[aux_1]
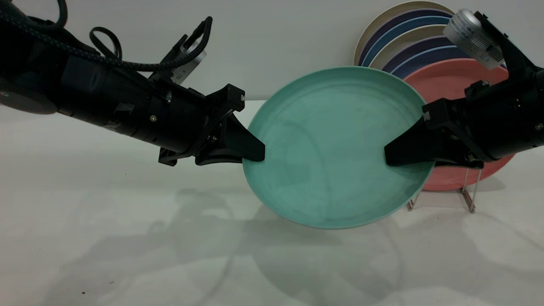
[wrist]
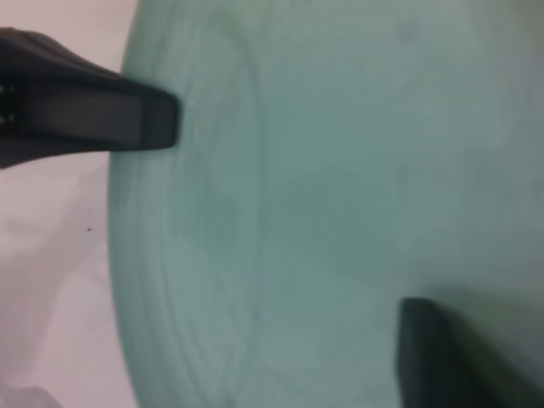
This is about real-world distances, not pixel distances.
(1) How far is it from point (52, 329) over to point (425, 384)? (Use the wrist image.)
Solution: 39.4 centimetres
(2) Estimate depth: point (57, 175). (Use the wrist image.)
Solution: 46.4 centimetres
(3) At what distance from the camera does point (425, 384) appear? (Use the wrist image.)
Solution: 8.9 centimetres
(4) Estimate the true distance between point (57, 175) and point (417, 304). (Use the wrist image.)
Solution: 41.3 centimetres
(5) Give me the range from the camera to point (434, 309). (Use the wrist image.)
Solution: 11.7 centimetres
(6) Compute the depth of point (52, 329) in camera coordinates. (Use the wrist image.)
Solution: 42.1 centimetres
